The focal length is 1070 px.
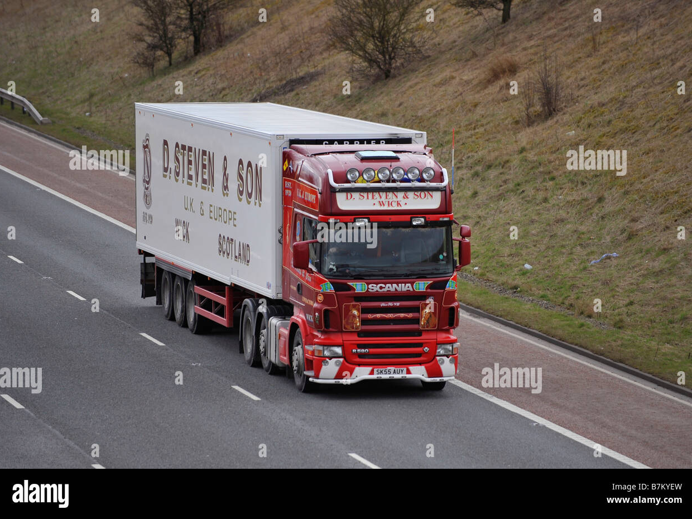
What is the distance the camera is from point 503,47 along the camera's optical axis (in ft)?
125

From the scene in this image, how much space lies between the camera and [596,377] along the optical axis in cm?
1907

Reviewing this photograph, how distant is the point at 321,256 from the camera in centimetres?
1658

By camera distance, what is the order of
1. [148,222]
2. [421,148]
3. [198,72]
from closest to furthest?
[421,148] < [148,222] < [198,72]

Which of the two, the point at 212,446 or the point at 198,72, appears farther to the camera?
the point at 198,72

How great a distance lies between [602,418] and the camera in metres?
16.5

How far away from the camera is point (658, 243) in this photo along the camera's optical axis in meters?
24.4

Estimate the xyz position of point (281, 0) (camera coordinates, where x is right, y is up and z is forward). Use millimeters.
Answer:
(-3341, 13436, 55504)

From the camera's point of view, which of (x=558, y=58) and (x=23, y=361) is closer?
(x=23, y=361)

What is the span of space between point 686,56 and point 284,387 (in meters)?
18.7

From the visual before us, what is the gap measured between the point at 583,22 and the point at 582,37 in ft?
4.80

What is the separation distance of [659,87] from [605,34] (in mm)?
5378

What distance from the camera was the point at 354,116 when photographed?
38.9 m

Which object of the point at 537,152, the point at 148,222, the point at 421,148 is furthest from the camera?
the point at 537,152

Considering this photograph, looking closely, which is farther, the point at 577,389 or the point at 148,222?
the point at 148,222

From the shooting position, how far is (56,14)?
219ft

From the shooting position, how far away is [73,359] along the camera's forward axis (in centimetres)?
1935

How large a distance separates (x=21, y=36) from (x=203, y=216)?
159 feet

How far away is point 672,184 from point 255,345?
1237 centimetres

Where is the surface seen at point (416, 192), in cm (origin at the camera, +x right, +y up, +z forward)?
(110, 104, 1673)

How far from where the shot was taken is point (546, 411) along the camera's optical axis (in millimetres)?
16825

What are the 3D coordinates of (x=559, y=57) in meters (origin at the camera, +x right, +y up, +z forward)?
(6.97, 6.58, 34.93)

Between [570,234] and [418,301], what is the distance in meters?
10.7
